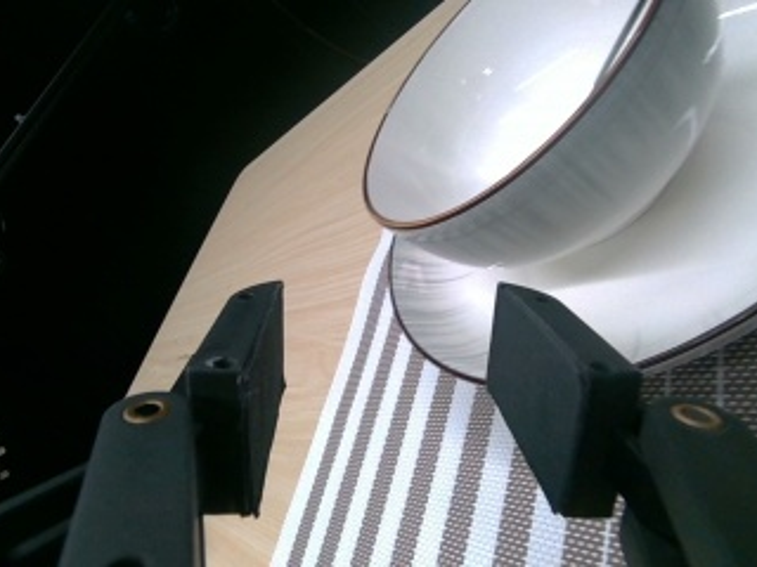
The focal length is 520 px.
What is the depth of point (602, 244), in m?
0.178
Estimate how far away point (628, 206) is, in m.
0.137
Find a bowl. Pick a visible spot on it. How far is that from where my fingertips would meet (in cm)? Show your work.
Where the fingertips would meet: at (378, 313), depth ≈ 11.2 cm
Bowl: at (523, 100), depth ≈ 20.3 cm
Forward = object depth − fingertip depth = 20.3 − 11.2 = 9.1 cm
Right of the fingertips ≈ 6.5 cm
Down from the fingertips ≈ -7.9 cm
Straight-line distance = √(forward² + right² + down²) = √(9.1² + 6.5² + (-7.9)²) = 13.7 cm
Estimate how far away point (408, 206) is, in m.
0.194
